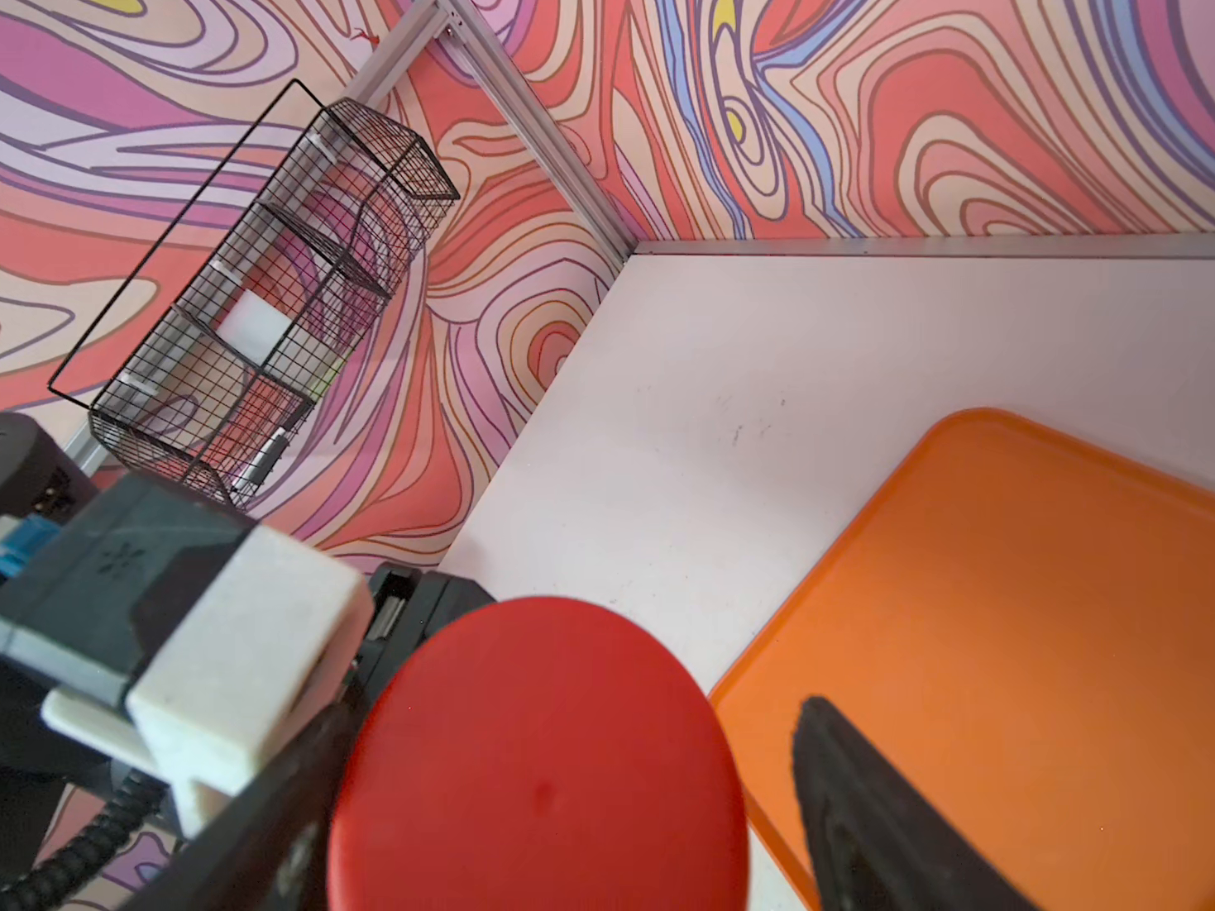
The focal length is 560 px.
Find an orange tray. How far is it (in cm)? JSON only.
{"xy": [1111, 657], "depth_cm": 30.3}
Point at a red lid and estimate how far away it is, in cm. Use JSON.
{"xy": [542, 781], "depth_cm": 7.9}
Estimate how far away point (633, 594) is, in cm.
52.1
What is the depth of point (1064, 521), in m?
0.346
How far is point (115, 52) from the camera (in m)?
0.505
